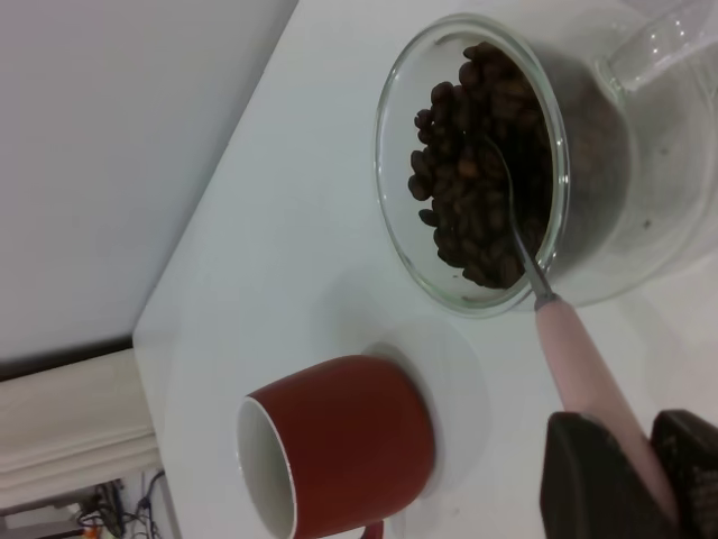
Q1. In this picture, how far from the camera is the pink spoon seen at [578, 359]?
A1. 142 mm

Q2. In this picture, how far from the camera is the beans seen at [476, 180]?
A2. 209 mm

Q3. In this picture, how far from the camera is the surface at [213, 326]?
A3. 670 mm

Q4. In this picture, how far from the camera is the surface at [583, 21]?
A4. 250 mm

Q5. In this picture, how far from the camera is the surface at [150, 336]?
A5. 896 mm

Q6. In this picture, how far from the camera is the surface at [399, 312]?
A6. 383 mm

